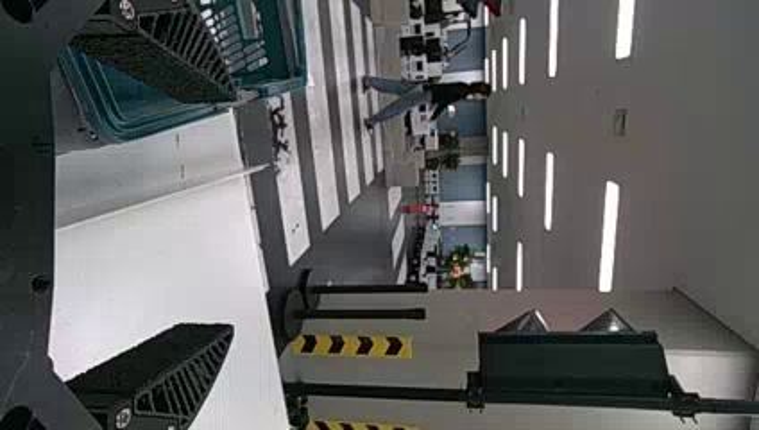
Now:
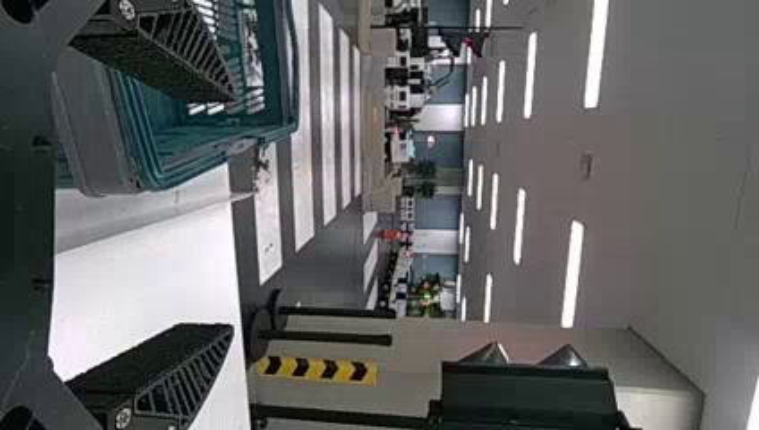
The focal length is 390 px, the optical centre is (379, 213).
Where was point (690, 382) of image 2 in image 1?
[744, 342]
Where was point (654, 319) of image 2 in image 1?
[702, 278]
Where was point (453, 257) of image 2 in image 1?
[481, 227]
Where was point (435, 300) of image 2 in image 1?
[466, 271]
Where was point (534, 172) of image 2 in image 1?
[563, 134]
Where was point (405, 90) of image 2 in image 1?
[421, 59]
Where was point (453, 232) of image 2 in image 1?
[480, 202]
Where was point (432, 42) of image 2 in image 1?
[446, 6]
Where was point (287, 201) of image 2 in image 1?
[310, 181]
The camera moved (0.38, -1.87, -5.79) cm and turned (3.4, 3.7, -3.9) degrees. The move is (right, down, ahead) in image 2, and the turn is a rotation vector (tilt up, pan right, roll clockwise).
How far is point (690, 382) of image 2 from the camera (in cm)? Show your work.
Match in image 1: (744, 342)
Lens distortion: small
Corrected for the turn = (744, 342) rotated by (-3.4, -3.7, 3.9) degrees = (697, 383)
Shift in x = 697 - 690 = 7 px, too small to triangulate
Depth: about 230.1 cm
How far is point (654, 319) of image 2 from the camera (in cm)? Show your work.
Match in image 1: (702, 278)
Lens distortion: small
Corrected for the turn = (702, 278) rotated by (-3.4, -3.7, 3.9) degrees = (660, 319)
Shift in x = 660 - 654 = 6 px, too small to triangulate
Depth: about 268.3 cm
